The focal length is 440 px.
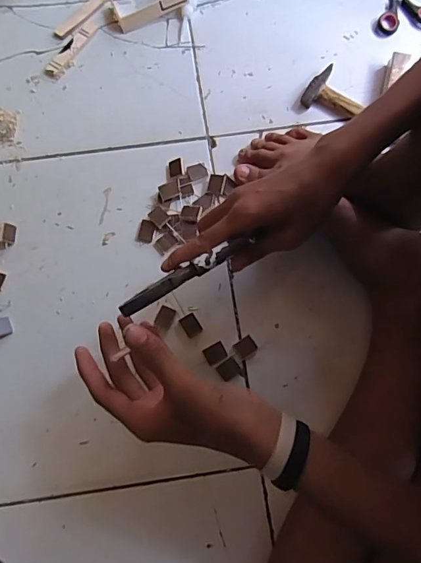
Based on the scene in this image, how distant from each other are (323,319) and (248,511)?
0.708ft

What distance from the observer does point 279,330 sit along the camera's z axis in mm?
512

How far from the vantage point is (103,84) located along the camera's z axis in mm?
581

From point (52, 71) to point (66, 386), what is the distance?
41.7 centimetres

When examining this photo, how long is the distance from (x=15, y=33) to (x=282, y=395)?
0.603 meters

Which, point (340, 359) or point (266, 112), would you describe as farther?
point (266, 112)

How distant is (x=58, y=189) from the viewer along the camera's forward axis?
545 mm

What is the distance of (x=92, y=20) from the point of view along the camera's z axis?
60.0 cm

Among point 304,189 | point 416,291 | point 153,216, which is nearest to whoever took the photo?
point 304,189

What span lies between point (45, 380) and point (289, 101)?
1.524 ft

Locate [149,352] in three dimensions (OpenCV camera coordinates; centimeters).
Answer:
(-4.6, 5.3, 33.7)

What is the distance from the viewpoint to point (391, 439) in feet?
1.374

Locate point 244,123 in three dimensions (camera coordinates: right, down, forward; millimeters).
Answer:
(45, -212, 572)

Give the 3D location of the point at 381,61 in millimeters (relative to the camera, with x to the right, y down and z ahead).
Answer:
(238, -307, 593)

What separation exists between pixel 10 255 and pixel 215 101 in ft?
1.087

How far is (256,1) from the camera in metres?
0.617

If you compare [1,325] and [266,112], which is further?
[266,112]

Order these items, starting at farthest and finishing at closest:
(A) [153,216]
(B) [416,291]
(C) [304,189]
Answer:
(A) [153,216]
(B) [416,291]
(C) [304,189]

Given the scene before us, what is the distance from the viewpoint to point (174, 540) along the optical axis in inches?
17.96

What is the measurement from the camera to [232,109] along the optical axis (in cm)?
57.8

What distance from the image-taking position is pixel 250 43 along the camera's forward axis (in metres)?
0.599

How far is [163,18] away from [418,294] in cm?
50.2
